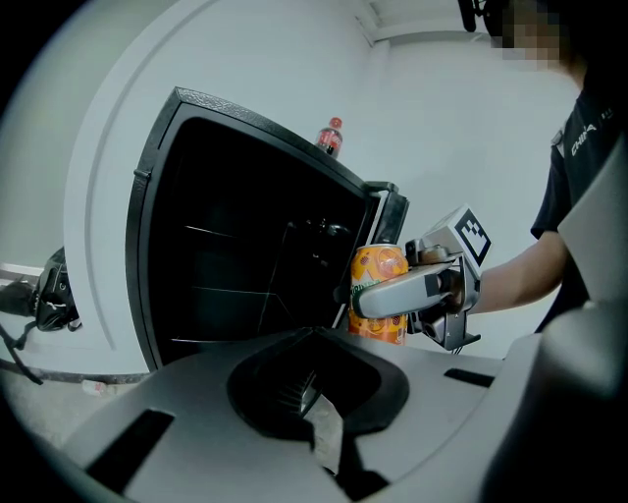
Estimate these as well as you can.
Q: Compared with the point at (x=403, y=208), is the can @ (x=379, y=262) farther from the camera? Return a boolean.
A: False
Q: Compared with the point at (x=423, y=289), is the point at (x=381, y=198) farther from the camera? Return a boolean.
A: True
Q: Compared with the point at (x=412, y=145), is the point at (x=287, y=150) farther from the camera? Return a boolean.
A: False
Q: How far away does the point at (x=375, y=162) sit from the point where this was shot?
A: Approximately 23 inches.
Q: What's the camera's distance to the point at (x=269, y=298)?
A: Approximately 22 inches.
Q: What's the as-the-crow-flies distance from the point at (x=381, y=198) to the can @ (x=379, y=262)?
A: Approximately 8 inches.
